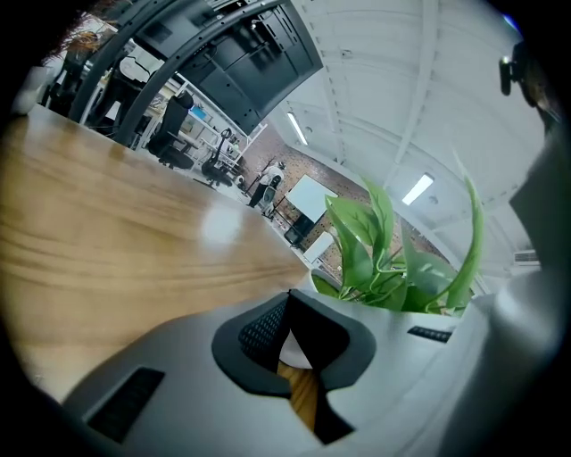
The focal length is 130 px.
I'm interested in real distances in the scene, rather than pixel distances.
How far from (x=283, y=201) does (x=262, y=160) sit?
5.501 feet

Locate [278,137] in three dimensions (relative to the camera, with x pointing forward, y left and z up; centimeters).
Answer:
(410.0, 26.6, 310.7)

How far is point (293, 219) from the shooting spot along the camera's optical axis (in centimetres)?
349.5

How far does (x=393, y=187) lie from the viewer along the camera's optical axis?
2759mm

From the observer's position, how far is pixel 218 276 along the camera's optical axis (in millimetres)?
151

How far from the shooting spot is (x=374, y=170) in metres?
2.883

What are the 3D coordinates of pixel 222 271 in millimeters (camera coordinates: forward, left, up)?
(163, 84, -58)

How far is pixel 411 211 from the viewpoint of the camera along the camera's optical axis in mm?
2797

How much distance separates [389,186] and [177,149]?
4.330 metres

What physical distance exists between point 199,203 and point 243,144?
3601 millimetres

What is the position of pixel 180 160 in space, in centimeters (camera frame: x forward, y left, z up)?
(127.3, 127.0, 81.1)

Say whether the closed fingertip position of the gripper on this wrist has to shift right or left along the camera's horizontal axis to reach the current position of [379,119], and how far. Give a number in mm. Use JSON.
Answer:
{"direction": "right", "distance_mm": 1562}

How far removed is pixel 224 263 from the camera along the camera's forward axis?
0.583 feet

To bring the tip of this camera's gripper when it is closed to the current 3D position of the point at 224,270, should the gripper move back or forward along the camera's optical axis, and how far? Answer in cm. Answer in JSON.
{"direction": "forward", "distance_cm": 5.8}

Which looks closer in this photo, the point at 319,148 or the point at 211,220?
the point at 211,220

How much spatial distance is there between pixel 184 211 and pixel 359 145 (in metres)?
3.502

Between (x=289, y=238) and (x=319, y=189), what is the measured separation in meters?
1.520

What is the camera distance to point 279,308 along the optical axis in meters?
0.086

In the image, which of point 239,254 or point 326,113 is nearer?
point 239,254

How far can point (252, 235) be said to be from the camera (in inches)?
12.95

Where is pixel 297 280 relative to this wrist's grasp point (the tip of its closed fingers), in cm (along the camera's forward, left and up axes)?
(17.8, -1.6, -6.5)

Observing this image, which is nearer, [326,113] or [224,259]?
[224,259]

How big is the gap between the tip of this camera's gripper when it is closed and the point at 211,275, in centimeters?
10.4

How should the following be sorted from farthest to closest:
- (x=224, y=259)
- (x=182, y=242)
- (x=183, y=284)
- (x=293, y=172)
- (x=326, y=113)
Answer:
(x=293, y=172) > (x=326, y=113) > (x=224, y=259) > (x=182, y=242) > (x=183, y=284)

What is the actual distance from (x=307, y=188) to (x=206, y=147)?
8.430 feet

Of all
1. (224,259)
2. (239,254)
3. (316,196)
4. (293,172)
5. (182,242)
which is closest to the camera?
(182,242)

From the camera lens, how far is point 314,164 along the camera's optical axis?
380.6cm
